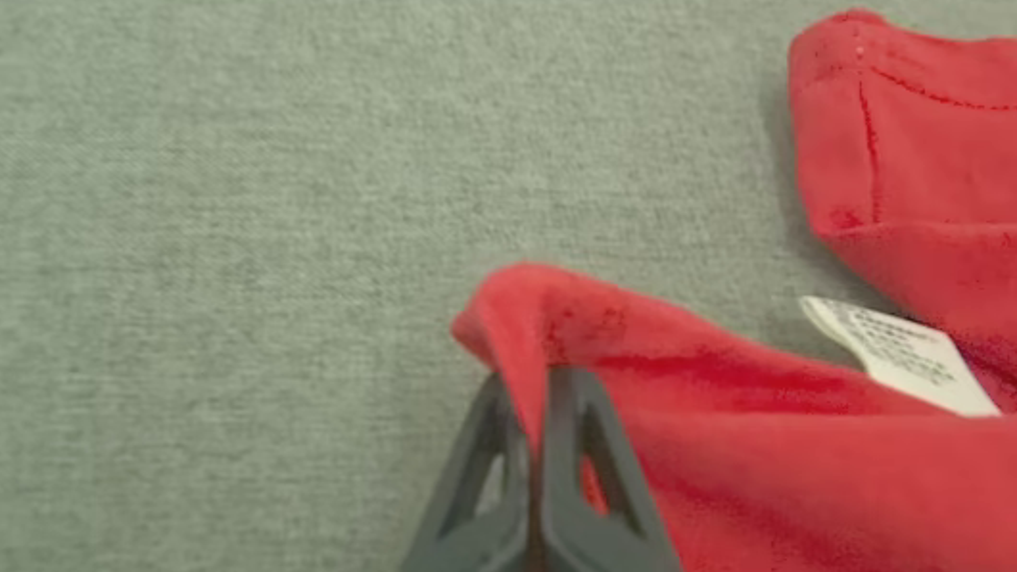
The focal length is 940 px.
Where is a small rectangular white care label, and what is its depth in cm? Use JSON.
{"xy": [914, 361], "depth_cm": 13.4}
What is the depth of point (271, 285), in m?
0.135
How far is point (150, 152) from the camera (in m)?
0.145
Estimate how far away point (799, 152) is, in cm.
16.2
